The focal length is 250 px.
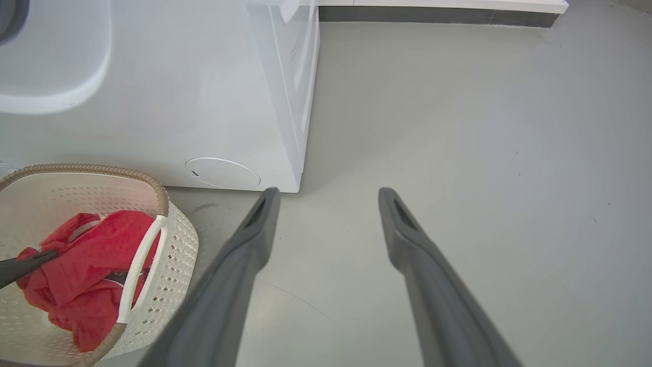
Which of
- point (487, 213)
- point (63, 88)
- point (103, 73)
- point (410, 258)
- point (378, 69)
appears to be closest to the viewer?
point (410, 258)

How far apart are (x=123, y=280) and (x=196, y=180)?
179 mm

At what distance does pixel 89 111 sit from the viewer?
286 mm

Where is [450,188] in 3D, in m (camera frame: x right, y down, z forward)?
(0.240, 0.014, 0.478)

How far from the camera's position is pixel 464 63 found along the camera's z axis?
2.101ft

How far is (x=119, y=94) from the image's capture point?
25.8 centimetres

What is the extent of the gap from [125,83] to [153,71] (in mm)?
43

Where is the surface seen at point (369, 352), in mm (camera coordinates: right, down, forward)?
(66, 252, 362)

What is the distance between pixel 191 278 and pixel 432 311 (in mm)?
440

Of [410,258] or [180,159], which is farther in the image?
[180,159]

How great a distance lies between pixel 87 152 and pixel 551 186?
0.808 m

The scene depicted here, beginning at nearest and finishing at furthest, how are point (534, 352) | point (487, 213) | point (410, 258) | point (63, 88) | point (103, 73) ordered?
point (410, 258) → point (103, 73) → point (63, 88) → point (534, 352) → point (487, 213)

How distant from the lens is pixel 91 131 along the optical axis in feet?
1.055

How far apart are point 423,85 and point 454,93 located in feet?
0.241

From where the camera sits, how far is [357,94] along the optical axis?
1.998 ft

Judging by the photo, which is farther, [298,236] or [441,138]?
[441,138]

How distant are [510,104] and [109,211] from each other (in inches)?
34.04

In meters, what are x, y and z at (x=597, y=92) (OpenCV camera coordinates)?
(0.662, -0.216, 0.571)

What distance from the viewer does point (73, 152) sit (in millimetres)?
379

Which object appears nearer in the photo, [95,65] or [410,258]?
[410,258]

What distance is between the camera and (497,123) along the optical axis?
543mm

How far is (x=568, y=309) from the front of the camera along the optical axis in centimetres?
36.8

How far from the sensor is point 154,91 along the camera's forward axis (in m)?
0.251
